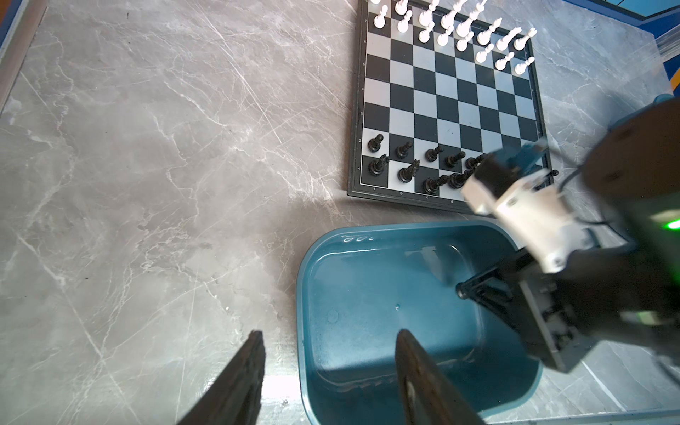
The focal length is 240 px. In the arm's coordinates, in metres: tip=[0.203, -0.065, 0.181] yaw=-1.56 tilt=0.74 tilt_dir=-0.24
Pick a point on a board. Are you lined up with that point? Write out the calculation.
Board: pixel (430, 99)
Going straight down, the gripper lands at: (300, 308)
Gap right in the picture ≈ 0.183 m
Gap up in the picture ≈ 0.247 m
Picture right, in the arm's axes = (cos(yaw), sin(yaw)) = (cos(-1.56), sin(-1.56)) = (0.011, -1.000)
Picture up, in the arm's axes = (-sin(yaw), cos(yaw)) = (1.000, 0.011)
Move = gap right * picture right + gap up * picture up = 0.183 * (0.011, -1.000) + 0.247 * (1.000, 0.011) = (0.249, -0.180) m
Target = tip + move = (0.203, -0.065) + (0.249, -0.180) = (0.452, -0.245) m
Distance to move = sqrt(0.249^2 + (-0.180)^2) = 0.307 m
Lined up (within 0.02 m)? 0.307 >= 0.02, so no
